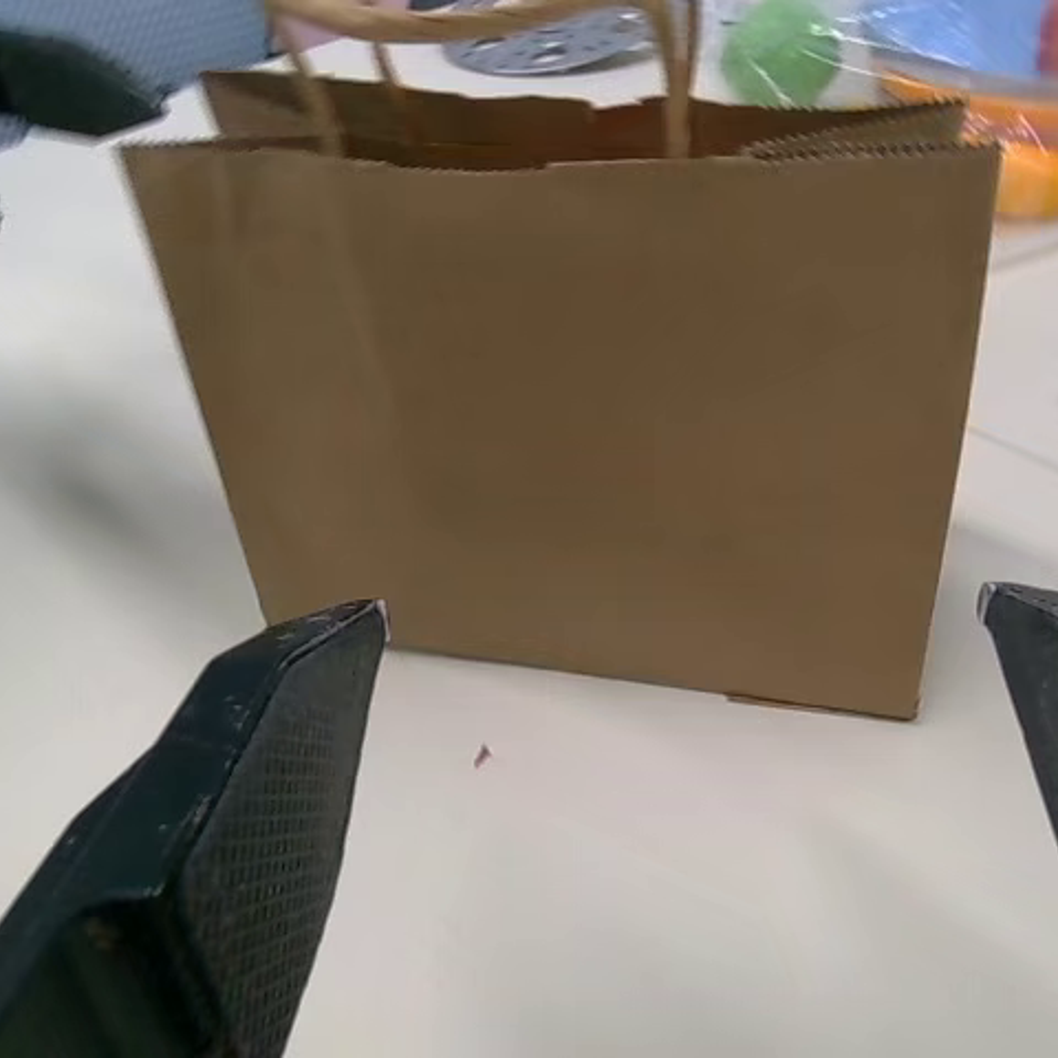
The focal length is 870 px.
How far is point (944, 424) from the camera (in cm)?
18.6
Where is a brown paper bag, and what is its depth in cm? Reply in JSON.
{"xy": [576, 395], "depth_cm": 20.2}
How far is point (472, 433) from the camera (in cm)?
21.4
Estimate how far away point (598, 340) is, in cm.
19.3
